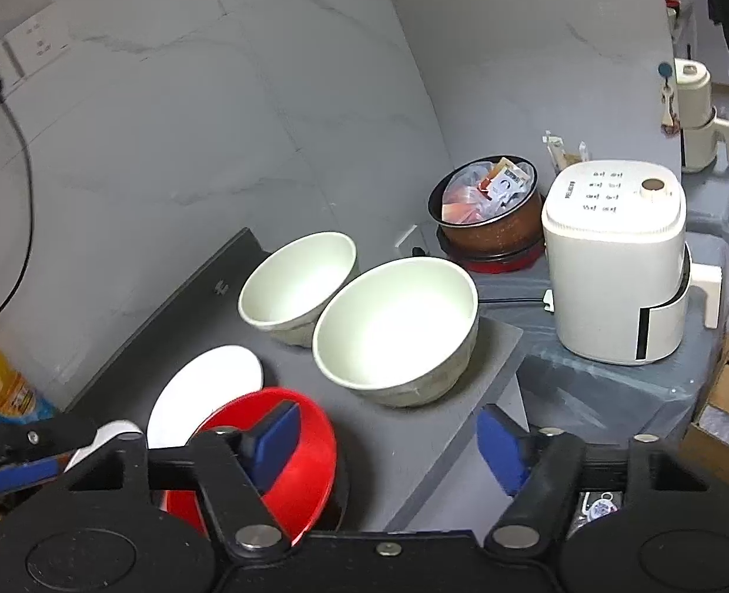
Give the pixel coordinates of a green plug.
No green plug in this image
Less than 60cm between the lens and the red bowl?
Yes
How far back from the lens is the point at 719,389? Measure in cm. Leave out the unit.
52.5
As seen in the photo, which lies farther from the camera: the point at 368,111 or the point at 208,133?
point at 368,111
